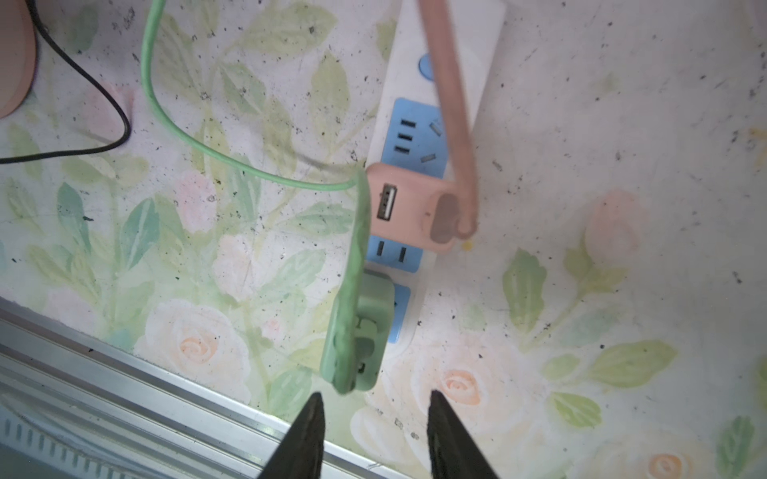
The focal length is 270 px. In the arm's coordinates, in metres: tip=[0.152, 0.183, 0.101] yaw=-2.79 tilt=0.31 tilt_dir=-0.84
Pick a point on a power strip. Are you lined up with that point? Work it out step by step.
Power strip: at (408, 145)
Spot straight below the gripper: (378, 371)
Offset right in the picture ≈ 0.012 m
Offset up in the picture ≈ 0.094 m
Picture right, in the arm's axes = (cos(yaw), sin(yaw)) = (cos(-2.79), sin(-2.79)) = (-0.939, -0.344)
Picture up, in the arm's axes = (-sin(yaw), cos(yaw)) = (0.344, -0.939)
Move = offset right × picture right + offset up × picture up = 0.012 × (-0.939, -0.344) + 0.094 × (0.344, -0.939) = (0.021, -0.092) m
Target = tip + move = (0.152, 0.183) + (0.021, -0.092) = (0.173, 0.091) m
Distance to move = √(0.021² + (-0.092)²) = 0.094 m
Lined up (within 0.02 m)? 0.094 ≥ 0.02, so no
